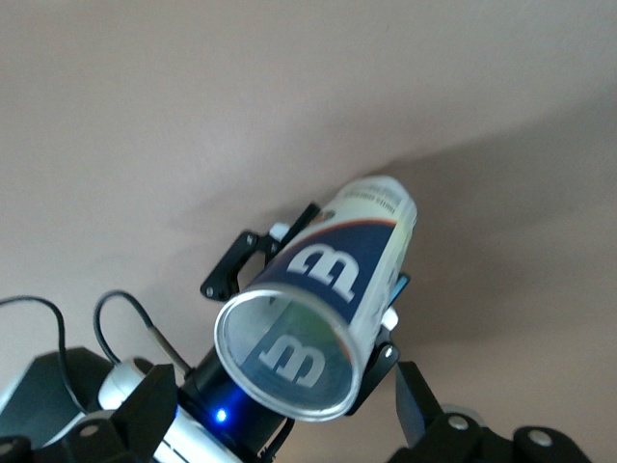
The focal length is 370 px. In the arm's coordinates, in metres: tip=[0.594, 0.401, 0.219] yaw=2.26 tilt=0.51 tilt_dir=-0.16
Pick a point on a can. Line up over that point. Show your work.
Can: pixel (294, 337)
Going straight down, the gripper lands at: (387, 203)
Offset right in the image ≈ -0.014 m
Offset up in the image ≈ -0.017 m
Image right, in the arm's axes = (cos(yaw), sin(yaw)) = (cos(2.26), sin(2.26)) = (-0.636, 0.772)
Image up, in the arm's axes = (-sin(yaw), cos(yaw)) = (-0.772, -0.636)
Move = offset right * image right + offset up * image up = -0.014 * (-0.636, 0.772) + (-0.017) * (-0.772, -0.636) = (0.022, 0.000) m
Target = tip + move = (0.594, 0.401) + (0.022, 0.000) = (0.616, 0.401) m
Length of the move = sqrt(0.022^2 + 0.000^2) = 0.022 m
Already lined up (within 0.02 m)? 0.022 >= 0.02, so no
